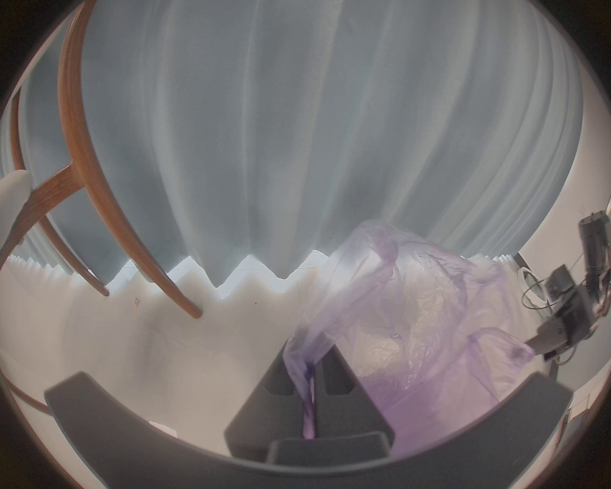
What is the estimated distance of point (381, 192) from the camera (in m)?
0.311

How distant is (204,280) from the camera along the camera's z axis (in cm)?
42.3

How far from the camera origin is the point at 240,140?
234mm

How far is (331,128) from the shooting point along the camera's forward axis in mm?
228

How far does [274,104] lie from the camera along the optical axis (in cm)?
18.9

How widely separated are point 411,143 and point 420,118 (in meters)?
0.047

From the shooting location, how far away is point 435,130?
189 millimetres

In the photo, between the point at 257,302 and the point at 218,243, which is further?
the point at 257,302

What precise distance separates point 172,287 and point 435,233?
2.460ft

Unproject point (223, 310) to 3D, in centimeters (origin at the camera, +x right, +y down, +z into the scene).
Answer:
(-21.0, 16.7, 38.2)

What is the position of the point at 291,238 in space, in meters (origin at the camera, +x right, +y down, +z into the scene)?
(-0.027, -0.013, 0.327)

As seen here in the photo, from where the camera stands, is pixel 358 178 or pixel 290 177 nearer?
pixel 290 177

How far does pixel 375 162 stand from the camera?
0.290 meters

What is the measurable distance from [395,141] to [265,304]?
47.0 centimetres

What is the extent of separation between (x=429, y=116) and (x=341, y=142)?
0.533ft

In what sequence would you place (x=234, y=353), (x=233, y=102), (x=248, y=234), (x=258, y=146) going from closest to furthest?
(x=233, y=102), (x=258, y=146), (x=234, y=353), (x=248, y=234)

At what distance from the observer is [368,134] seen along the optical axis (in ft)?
0.872

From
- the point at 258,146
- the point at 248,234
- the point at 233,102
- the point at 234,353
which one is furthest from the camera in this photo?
the point at 248,234

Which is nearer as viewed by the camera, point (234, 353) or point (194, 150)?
point (194, 150)

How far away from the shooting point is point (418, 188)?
0.377 meters

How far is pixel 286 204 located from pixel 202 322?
35.1 cm

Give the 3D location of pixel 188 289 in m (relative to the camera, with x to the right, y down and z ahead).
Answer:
(-0.324, 0.124, 0.395)
